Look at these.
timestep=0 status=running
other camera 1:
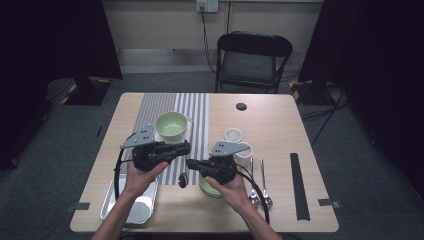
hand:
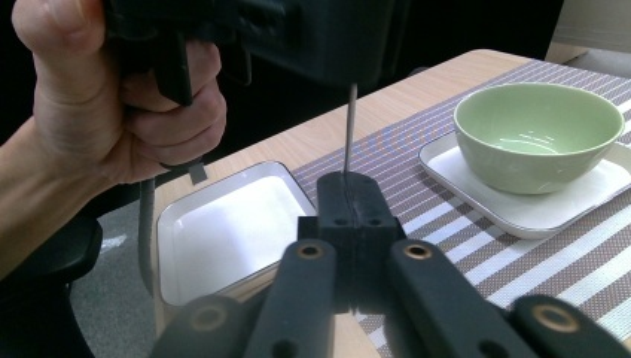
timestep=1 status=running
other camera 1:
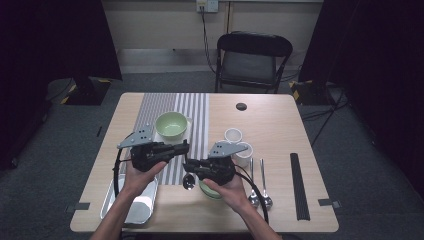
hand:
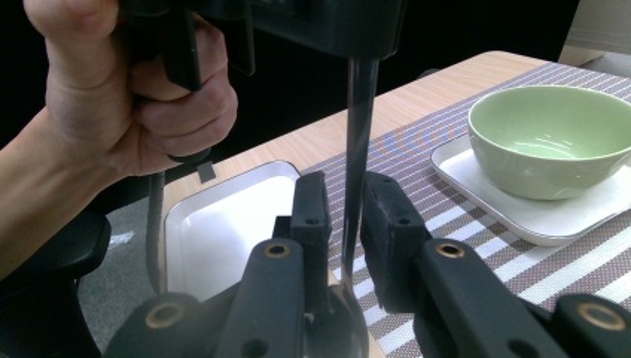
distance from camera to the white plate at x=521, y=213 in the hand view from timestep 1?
278 mm
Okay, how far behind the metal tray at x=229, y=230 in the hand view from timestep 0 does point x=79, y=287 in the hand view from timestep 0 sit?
873 mm
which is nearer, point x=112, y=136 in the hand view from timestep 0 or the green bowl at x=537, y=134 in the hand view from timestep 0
point x=112, y=136 in the hand view from timestep 0
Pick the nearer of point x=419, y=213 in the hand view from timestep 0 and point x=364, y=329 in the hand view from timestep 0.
point x=364, y=329 in the hand view from timestep 0
